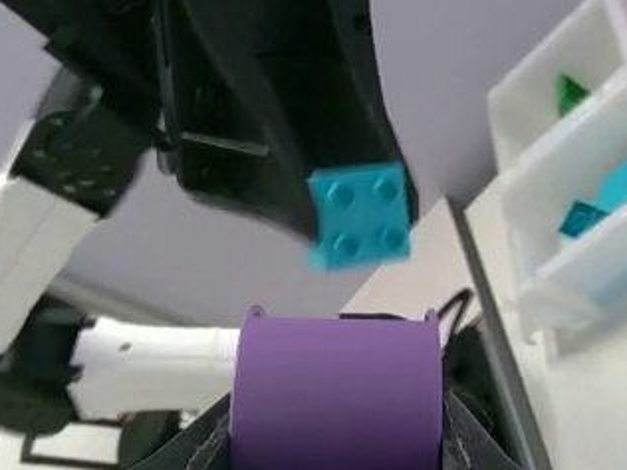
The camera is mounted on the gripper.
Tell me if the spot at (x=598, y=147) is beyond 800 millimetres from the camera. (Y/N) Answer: N
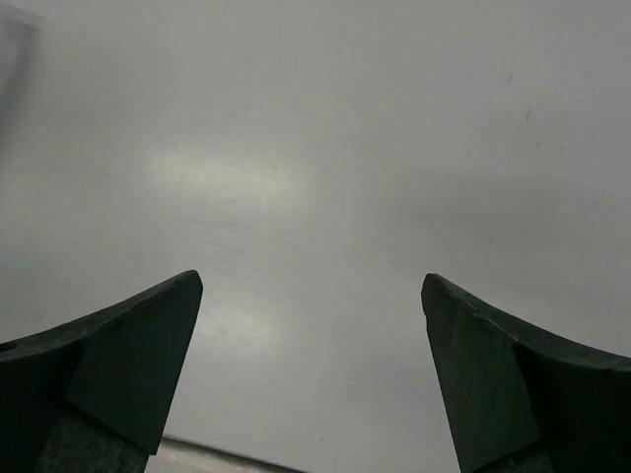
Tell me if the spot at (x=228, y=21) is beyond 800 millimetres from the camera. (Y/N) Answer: N
